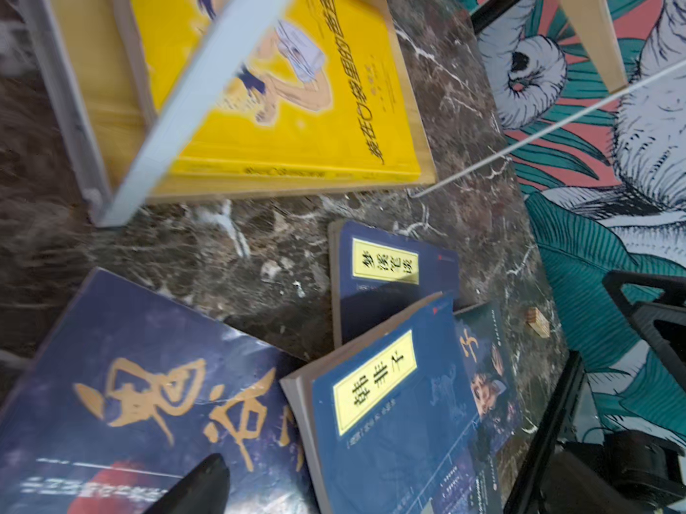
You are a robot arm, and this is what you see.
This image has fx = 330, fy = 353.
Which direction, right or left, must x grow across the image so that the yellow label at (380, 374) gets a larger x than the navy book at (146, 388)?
right
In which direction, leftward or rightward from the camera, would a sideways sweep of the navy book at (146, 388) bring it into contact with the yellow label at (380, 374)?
rightward
